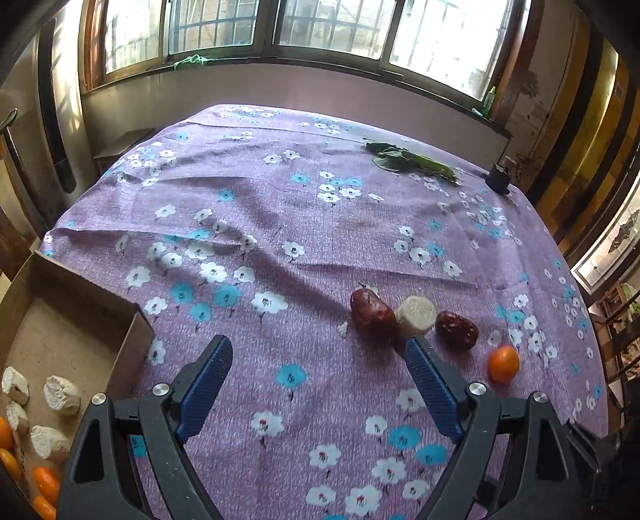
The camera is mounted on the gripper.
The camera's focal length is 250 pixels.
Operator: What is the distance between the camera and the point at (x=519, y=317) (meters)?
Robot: Roughly 0.22 m
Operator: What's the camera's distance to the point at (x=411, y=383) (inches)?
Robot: Roughly 6 in
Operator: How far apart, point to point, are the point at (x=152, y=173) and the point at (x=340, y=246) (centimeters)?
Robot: Roughly 30 cm
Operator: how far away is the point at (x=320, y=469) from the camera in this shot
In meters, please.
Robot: Roughly 0.12 m
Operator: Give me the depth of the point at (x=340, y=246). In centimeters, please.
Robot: Roughly 24 cm
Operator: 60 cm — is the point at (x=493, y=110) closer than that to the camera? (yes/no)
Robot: No
